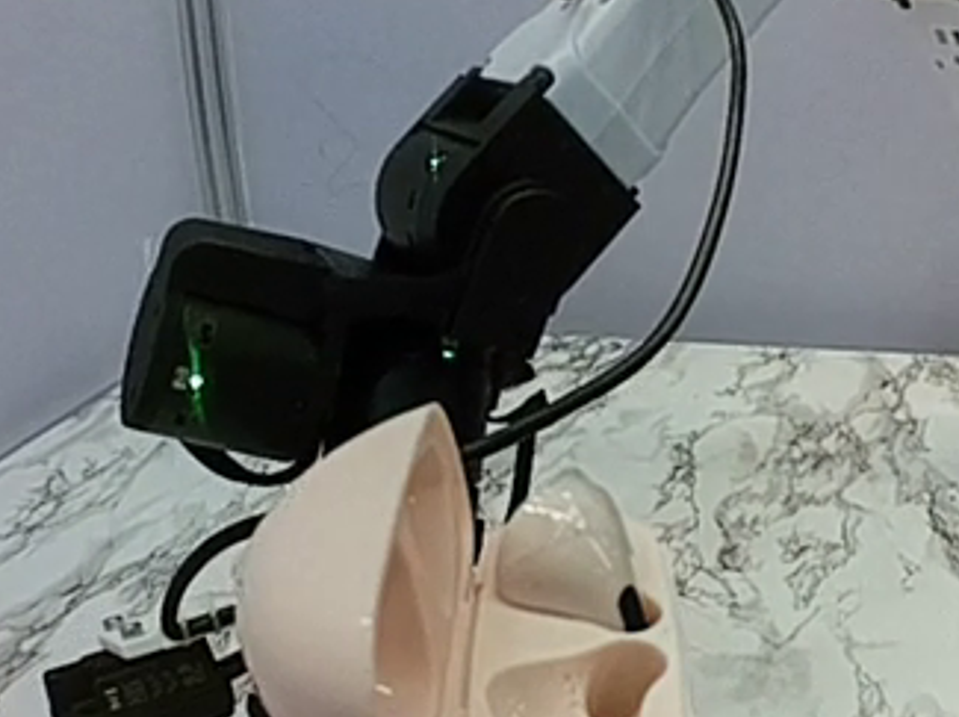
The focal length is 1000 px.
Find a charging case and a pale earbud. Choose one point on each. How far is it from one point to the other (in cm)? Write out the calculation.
Charging case: at (402, 677), depth ≈ 7.6 cm
Pale earbud: at (565, 559), depth ≈ 9.4 cm
Difference across the image ≈ 1.4 cm
Depth difference = 9.4 - 7.6 = 1.8 cm
Total distance = sqrt(difference across the image^2 + depth difference^2) = sqrt(1.4^2 + 1.8^2) = 2.3 cm
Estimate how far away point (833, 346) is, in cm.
82.5
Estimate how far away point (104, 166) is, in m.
0.814
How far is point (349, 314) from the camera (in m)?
0.308
